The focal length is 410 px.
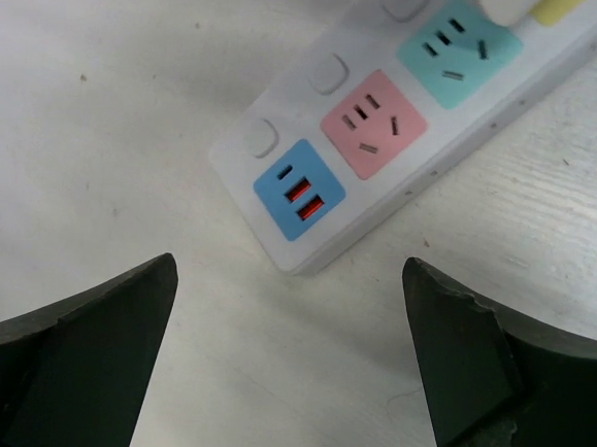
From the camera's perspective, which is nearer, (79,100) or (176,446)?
(176,446)

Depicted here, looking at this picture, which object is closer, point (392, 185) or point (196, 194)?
point (392, 185)

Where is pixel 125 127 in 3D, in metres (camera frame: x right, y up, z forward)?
(-0.118, 0.066, 0.275)

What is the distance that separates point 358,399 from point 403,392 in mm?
23

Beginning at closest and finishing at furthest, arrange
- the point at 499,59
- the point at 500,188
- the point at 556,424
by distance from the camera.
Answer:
the point at 556,424 < the point at 499,59 < the point at 500,188

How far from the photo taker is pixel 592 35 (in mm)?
136

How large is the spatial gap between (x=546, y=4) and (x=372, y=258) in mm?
121

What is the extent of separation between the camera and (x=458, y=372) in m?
0.097

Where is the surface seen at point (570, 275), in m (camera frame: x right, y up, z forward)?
(0.109, -0.021, 0.158)

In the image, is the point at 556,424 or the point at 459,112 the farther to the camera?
the point at 459,112

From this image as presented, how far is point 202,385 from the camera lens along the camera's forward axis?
237 mm

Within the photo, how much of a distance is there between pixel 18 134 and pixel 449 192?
0.339m

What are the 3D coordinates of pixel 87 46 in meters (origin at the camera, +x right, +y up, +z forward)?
(-0.155, 0.130, 0.296)

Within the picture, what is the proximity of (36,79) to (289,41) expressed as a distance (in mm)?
229

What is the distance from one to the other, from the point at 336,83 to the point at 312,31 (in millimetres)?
61

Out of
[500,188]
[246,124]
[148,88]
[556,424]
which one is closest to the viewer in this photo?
[556,424]

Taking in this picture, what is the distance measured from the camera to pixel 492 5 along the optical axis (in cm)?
12.4

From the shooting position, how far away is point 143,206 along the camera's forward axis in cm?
26.4

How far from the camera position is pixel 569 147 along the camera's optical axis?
160mm

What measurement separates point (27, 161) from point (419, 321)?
0.332 m

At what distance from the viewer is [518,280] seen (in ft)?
0.547

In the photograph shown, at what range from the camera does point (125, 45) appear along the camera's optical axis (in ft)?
0.912

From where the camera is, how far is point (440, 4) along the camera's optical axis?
15.6 cm
